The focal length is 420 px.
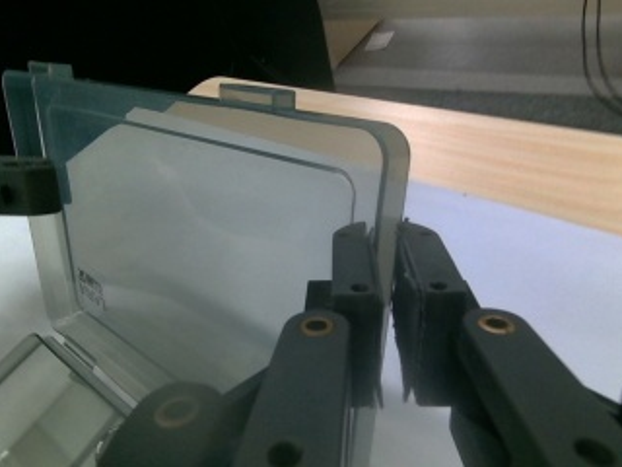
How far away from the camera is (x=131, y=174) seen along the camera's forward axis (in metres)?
0.186

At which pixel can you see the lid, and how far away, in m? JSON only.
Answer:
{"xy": [216, 224], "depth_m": 0.160}

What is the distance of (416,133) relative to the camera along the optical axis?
0.341 meters

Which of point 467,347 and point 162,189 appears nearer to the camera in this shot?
point 467,347

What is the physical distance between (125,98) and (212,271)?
0.078 meters

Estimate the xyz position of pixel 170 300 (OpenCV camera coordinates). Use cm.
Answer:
(-6.0, 2.9, 18.8)

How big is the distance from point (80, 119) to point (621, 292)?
259 millimetres

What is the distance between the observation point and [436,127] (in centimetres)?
33.8

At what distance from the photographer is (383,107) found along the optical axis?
14.90 inches

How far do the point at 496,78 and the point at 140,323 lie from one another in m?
1.471

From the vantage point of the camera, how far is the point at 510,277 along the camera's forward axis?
0.207 m

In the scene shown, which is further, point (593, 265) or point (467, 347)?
point (593, 265)

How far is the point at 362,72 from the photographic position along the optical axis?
1624mm

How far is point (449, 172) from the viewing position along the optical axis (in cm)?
30.1

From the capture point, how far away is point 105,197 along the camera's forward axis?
0.657ft

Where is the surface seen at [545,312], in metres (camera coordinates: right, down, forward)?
(0.110, 0.037, 0.190)

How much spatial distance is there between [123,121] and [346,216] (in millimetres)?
117

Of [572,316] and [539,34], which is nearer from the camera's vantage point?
[572,316]
